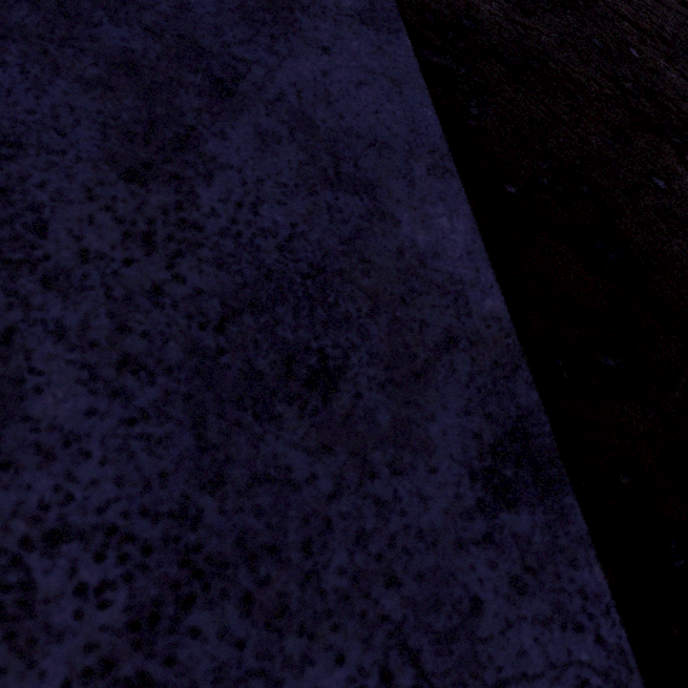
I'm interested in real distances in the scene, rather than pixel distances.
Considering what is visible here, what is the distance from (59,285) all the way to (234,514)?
0.83 feet

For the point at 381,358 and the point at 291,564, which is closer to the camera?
the point at 291,564

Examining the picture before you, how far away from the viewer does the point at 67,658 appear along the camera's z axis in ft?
0.87

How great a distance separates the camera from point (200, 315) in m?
0.43

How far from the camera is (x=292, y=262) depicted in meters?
0.50

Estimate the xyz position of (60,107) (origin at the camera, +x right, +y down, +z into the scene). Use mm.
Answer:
(-300, -247, 482)

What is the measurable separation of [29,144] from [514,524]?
61cm

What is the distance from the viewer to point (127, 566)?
1.00ft

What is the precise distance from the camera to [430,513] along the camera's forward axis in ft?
1.39

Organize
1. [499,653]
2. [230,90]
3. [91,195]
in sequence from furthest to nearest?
[230,90] → [91,195] → [499,653]

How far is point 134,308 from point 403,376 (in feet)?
0.90

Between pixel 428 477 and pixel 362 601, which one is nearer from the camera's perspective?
pixel 362 601

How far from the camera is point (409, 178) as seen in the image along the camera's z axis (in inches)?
25.9

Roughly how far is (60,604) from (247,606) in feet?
0.42

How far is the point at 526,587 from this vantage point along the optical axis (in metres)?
0.42

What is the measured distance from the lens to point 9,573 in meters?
0.27

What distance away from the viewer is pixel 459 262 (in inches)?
24.1

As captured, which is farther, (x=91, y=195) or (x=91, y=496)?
(x=91, y=195)

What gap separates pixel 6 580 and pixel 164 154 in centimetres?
43

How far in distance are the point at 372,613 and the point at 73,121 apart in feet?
1.84

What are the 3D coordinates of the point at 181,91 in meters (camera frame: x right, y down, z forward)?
(-0.20, -0.30, 0.57)

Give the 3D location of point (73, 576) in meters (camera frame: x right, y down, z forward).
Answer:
(-0.19, 0.16, 0.29)

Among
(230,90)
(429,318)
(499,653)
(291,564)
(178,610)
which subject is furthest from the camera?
(230,90)
